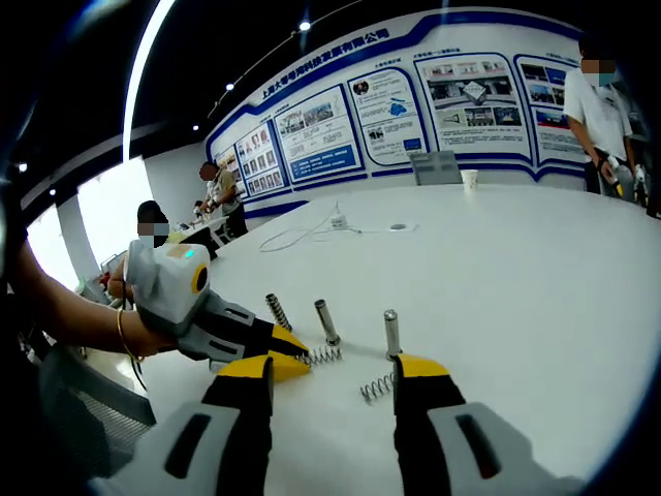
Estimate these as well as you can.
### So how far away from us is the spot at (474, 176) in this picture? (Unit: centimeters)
65.8 centimeters

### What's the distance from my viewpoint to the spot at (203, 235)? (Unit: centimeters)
65.1 centimeters

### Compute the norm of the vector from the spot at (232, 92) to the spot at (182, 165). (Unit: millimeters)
2001 millimeters

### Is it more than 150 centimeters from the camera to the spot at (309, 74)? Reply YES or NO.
YES

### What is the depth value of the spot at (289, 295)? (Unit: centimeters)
35.5 centimeters

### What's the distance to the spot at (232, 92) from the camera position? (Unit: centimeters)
268.8 centimeters

